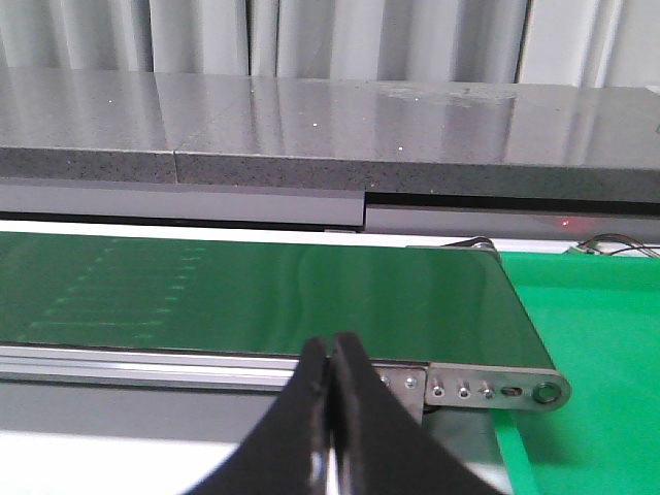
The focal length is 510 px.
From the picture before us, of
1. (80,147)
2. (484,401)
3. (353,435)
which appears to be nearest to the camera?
(353,435)

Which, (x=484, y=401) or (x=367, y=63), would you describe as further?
(x=367, y=63)

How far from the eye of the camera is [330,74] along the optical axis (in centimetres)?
122.4

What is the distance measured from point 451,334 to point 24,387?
30.8 cm

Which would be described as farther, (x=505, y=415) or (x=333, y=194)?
(x=333, y=194)

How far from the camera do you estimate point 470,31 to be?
45.62 inches

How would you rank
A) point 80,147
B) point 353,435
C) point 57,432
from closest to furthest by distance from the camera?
1. point 353,435
2. point 57,432
3. point 80,147

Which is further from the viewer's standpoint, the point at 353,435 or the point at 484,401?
the point at 484,401

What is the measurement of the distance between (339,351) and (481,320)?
26.0 cm

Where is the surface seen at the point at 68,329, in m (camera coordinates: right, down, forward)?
(-0.162, 0.059, 0.321)

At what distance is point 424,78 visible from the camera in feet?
3.97

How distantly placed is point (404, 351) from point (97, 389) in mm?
229

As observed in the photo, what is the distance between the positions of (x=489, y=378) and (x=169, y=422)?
21.2cm

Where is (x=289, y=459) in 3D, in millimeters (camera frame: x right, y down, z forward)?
(-5, 30, 68)

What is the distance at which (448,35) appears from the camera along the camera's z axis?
114.6 cm

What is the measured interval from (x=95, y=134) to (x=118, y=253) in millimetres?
301

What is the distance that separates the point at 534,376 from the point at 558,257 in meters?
0.25

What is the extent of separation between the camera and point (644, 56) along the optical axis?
3.613 feet

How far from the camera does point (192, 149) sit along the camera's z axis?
601 mm

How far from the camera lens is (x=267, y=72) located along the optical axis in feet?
3.89

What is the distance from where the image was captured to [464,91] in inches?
39.70

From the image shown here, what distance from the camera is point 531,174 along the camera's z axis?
0.57 m

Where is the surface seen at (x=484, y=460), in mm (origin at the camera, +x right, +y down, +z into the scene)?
(99, 142, 324)
